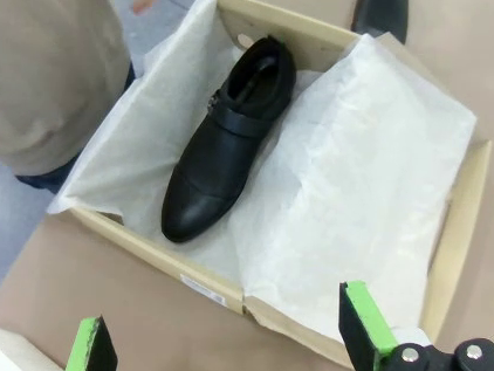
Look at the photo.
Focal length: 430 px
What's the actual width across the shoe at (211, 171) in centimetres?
7.4 cm
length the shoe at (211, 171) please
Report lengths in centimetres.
27.2 cm
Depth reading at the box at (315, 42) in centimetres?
50.4 cm
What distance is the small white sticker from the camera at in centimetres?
40.0 cm
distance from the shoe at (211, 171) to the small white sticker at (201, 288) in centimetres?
14.2 cm
